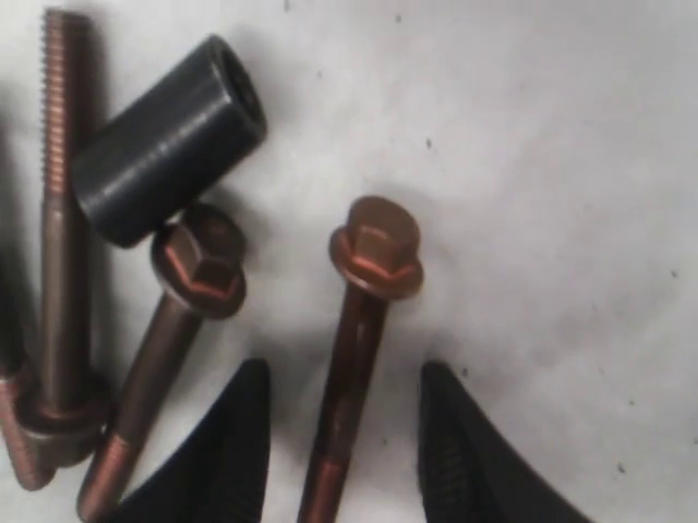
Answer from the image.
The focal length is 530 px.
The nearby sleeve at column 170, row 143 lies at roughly 90mm from the camera.
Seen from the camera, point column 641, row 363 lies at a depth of 122mm.
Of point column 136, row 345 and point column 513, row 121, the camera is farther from point column 136, row 345.
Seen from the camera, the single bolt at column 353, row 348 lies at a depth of 108mm.
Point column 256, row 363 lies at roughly 115mm from the camera.
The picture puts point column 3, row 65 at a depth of 98mm.
